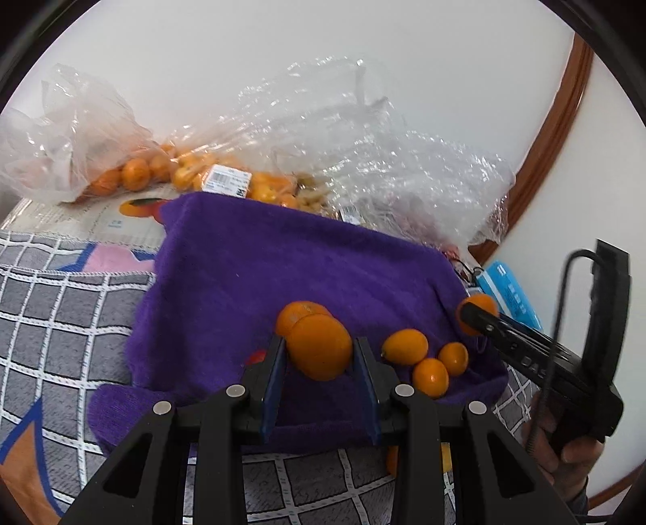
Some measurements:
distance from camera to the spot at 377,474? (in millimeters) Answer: 128 millimeters
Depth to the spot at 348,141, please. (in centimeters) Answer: 28.9 centimeters
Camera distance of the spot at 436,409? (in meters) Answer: 0.065 meters
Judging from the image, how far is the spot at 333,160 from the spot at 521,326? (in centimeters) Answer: 28.9 centimeters
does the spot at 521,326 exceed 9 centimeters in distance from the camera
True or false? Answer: true
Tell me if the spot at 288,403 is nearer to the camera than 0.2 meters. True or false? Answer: true
